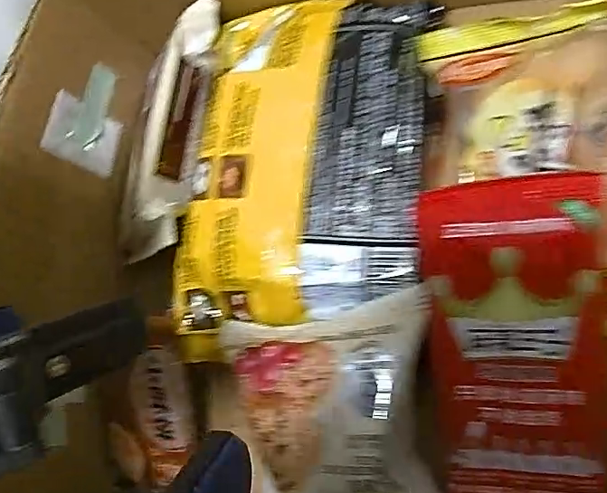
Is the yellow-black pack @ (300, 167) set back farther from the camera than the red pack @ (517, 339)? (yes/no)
yes
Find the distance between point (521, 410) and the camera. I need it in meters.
around 0.153 m
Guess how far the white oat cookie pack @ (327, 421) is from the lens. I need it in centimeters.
around 17.7 cm
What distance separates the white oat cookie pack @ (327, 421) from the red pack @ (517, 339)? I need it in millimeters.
around 67 mm
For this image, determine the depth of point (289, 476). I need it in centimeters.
around 18.3 cm
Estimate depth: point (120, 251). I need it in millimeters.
around 268 mm
